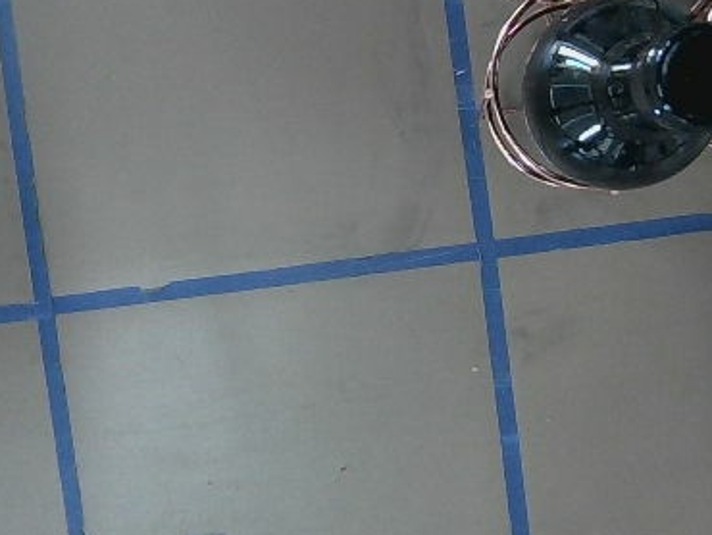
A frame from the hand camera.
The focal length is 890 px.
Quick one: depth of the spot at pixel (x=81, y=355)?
20.0 inches
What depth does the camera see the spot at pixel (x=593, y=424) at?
18.8 inches
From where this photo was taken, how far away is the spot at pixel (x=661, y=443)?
18.7 inches
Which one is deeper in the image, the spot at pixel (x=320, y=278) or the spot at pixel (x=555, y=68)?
The spot at pixel (x=320, y=278)
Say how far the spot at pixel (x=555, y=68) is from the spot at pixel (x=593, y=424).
9.5 inches
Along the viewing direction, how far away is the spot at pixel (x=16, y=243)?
19.9 inches
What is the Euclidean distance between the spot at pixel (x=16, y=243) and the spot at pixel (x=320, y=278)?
6.6 inches
